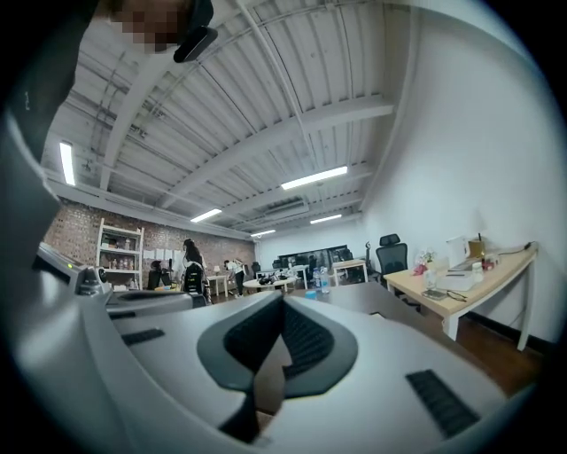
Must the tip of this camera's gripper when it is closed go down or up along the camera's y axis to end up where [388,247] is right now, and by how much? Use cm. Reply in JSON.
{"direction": "down", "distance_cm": 33.4}

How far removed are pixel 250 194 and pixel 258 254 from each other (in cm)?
289.3

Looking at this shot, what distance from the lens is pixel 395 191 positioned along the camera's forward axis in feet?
7.313

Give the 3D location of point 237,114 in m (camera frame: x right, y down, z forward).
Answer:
(-0.656, -1.575, 1.539)

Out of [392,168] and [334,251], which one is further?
[334,251]

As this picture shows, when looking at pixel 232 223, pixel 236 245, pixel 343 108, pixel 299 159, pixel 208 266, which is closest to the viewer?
pixel 343 108

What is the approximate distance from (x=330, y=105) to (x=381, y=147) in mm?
1388

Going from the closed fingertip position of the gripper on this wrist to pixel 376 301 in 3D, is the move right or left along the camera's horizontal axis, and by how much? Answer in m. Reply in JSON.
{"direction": "right", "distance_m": 0.557}

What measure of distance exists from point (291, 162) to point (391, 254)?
8.518ft

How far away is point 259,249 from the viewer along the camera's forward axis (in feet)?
18.965

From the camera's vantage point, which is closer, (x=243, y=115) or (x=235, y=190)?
(x=243, y=115)

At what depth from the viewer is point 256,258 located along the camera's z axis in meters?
5.596

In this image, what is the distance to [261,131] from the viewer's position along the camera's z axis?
1.831m

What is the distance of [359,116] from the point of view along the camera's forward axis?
139.2 cm

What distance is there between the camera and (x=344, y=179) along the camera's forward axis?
3.056 metres

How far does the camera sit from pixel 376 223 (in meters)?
3.703

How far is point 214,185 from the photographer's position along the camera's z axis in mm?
3041

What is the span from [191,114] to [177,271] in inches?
162.74

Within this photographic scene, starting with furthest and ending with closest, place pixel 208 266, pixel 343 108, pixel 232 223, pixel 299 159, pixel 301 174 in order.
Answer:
pixel 232 223, pixel 208 266, pixel 301 174, pixel 299 159, pixel 343 108

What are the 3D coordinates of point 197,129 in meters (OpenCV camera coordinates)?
(-1.327, -1.470, 1.575)

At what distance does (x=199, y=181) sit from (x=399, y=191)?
3.899 m

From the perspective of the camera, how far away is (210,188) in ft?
10.241

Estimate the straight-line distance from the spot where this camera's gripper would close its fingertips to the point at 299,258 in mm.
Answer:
5495

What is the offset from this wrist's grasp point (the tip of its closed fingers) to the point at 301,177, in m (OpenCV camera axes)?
(0.328, -0.895, 2.194)

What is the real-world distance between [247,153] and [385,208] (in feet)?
11.066

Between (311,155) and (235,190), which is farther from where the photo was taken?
(235,190)

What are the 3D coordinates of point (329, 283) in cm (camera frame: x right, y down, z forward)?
(40.9, 52.8, 111.5)
